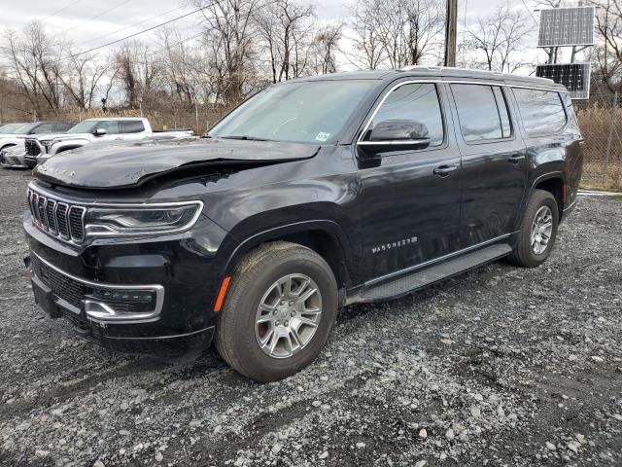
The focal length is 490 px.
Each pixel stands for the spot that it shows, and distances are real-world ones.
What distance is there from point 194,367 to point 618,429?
248 centimetres

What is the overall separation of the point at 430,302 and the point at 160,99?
1416 inches

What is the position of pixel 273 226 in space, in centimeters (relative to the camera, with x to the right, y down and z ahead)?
(-22, -4, 281)

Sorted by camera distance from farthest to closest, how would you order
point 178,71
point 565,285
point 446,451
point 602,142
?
1. point 178,71
2. point 602,142
3. point 565,285
4. point 446,451

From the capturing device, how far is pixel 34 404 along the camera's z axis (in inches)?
111

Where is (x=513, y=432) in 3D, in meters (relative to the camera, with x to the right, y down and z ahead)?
(1.07, 1.05, 2.57)

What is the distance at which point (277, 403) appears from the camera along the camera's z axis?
2840 millimetres

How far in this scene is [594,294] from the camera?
452cm

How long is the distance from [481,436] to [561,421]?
49 cm

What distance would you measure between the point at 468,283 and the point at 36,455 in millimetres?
3851

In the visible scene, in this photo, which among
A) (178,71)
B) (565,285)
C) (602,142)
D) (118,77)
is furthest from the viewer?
(118,77)

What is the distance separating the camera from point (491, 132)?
4391 millimetres

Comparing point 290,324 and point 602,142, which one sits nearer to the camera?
point 290,324

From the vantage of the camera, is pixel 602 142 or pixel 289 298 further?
pixel 602 142

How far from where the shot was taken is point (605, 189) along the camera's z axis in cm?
1083

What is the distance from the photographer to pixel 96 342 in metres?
2.70

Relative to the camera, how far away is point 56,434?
2559 millimetres

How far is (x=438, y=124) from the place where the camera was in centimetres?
389

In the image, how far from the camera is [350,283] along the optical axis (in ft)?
11.0

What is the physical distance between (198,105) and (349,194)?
21.4 m

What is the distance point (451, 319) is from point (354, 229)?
1.36 m

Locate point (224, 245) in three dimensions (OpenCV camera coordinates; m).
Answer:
(-0.46, 0.06, 2.58)

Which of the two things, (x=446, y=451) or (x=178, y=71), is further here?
(x=178, y=71)
